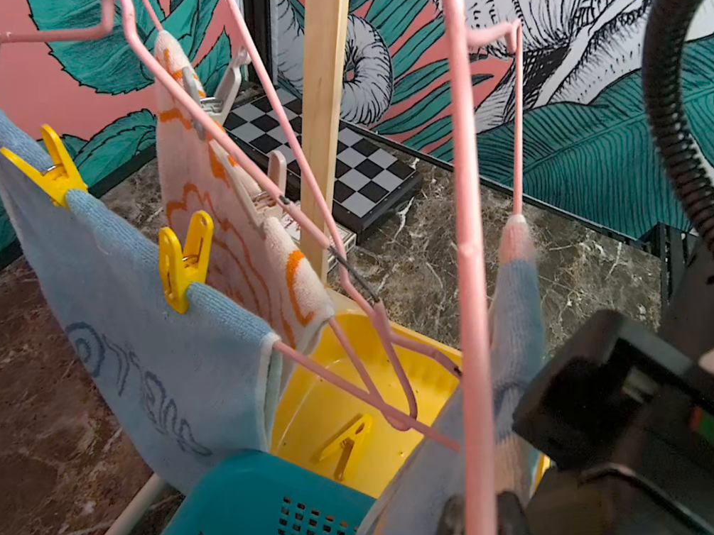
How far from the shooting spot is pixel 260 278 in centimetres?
32.5

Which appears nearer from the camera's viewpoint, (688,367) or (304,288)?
(688,367)

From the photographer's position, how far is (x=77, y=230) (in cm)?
31.2

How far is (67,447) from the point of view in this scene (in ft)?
1.531

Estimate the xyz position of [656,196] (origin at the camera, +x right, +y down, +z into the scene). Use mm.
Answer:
(481, -108, 680)

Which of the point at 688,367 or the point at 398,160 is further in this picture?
the point at 398,160

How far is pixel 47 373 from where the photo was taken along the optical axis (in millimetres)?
506

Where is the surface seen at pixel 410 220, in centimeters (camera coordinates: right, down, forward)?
(7.9, -6.3, 66.9)

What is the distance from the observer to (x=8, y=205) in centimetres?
32.8

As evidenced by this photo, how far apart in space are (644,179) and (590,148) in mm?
99

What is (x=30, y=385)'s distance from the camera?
0.498 meters

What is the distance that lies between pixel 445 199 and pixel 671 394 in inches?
24.88

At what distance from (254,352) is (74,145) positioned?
48.1cm

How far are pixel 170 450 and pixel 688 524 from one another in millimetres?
379

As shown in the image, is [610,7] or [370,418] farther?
[610,7]

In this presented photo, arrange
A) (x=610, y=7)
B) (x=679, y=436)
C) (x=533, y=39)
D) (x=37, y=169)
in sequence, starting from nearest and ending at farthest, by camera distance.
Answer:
(x=679, y=436) < (x=37, y=169) < (x=610, y=7) < (x=533, y=39)

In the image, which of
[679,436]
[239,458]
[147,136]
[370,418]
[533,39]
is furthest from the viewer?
[147,136]

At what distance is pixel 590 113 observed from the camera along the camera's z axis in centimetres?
65.8

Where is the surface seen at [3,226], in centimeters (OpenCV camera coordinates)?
(-36.0, -4.3, 60.9)

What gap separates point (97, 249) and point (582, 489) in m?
0.294

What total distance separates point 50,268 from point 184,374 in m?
0.101

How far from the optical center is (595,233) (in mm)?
688

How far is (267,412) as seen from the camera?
12.75 inches
